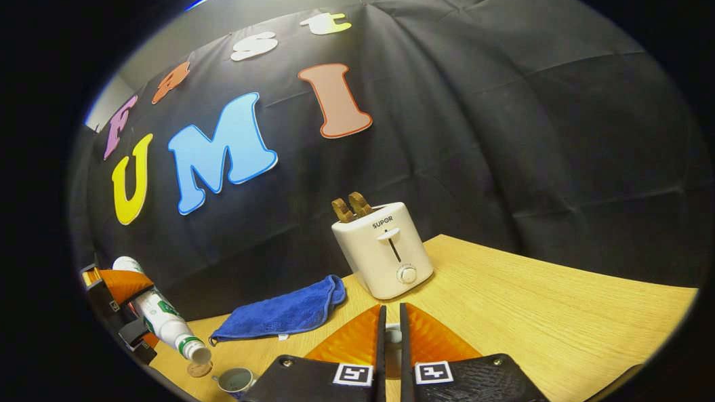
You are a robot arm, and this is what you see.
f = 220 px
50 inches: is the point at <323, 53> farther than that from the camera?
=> no
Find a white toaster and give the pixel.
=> <383, 250>
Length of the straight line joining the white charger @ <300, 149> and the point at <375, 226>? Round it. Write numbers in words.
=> no white charger in view
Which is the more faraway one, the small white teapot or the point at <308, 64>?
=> no small white teapot in this image
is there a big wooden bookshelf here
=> no
